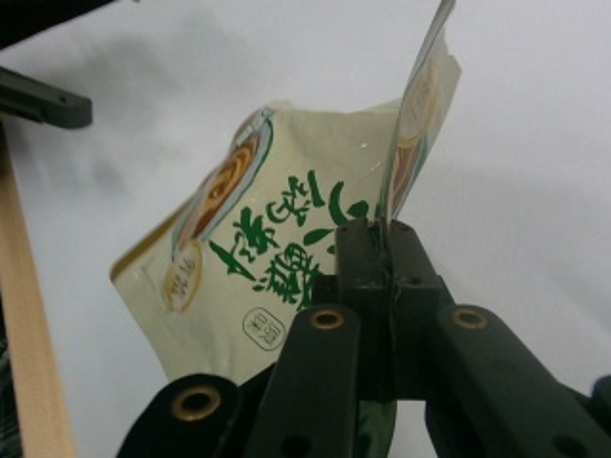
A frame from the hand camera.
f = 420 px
The spot at pixel (506, 94) sits 209 mm from the camera.
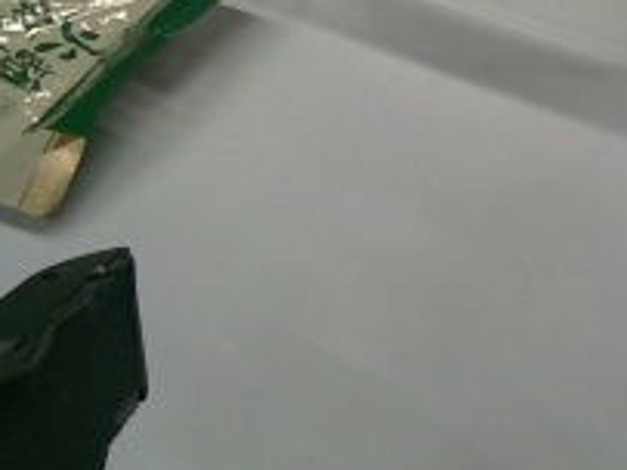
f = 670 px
The spot at pixel (149, 295) sits 198 mm from the camera.
